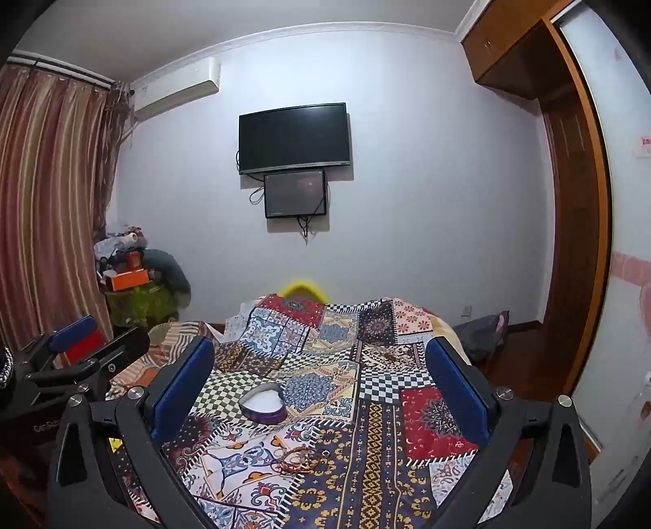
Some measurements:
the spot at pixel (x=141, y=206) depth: 1.72 metres
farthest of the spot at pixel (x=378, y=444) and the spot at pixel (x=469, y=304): The spot at pixel (x=469, y=304)
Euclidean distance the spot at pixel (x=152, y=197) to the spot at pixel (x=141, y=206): 0.15 metres
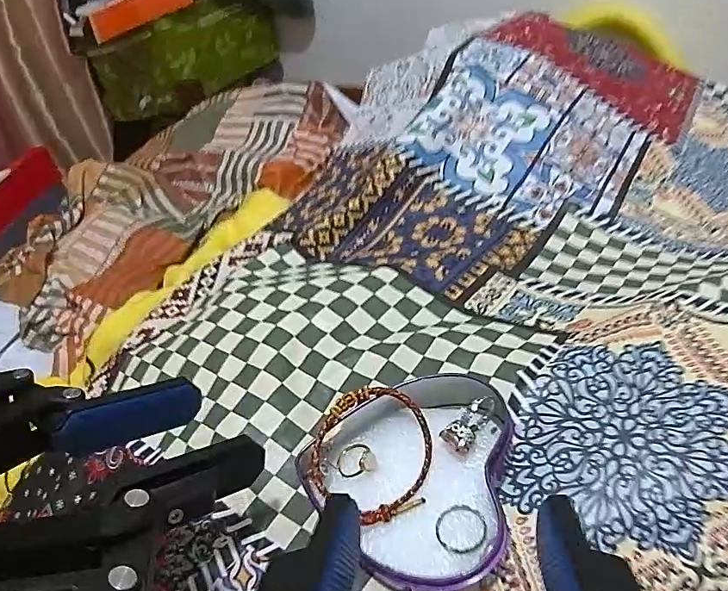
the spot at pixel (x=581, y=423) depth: 0.24 metres
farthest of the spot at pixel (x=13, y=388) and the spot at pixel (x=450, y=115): The spot at pixel (x=450, y=115)
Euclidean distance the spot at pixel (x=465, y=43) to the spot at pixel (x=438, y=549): 0.51 metres
